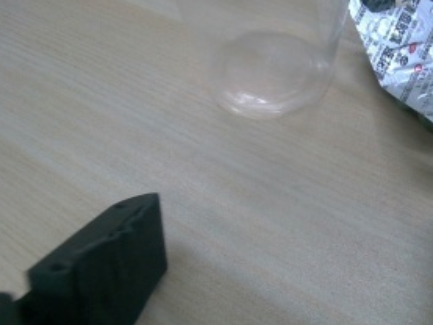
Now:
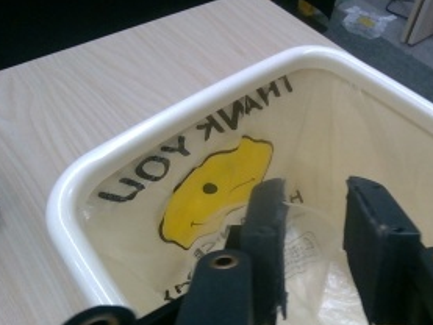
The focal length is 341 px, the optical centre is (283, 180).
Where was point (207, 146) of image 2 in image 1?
out of view
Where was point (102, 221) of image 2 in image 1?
out of view
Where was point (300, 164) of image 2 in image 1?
out of view
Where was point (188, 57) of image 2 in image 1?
out of view
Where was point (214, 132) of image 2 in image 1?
out of view
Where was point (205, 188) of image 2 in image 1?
out of view
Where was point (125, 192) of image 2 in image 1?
out of view
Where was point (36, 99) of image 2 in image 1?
out of view
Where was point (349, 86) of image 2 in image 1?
out of view
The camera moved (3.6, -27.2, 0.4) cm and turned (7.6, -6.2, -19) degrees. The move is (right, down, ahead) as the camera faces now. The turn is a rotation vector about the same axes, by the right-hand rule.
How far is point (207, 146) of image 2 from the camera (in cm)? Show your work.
Match in image 1: out of view, so can't triangulate
Depth by eye ≈ 17.2 cm
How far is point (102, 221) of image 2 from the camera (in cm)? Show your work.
Match in image 1: out of view, so can't triangulate
Depth by eye ≈ 14.0 cm
